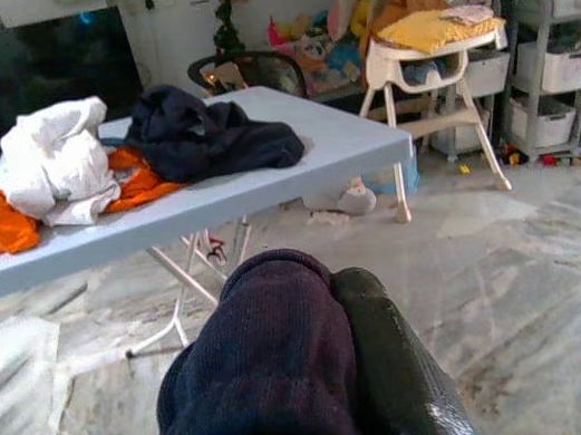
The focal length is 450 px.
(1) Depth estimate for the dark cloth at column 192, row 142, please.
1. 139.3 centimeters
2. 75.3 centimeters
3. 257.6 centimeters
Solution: 2. 75.3 centimeters
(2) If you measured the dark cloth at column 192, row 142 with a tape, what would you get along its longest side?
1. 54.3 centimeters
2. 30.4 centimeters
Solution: 2. 30.4 centimeters
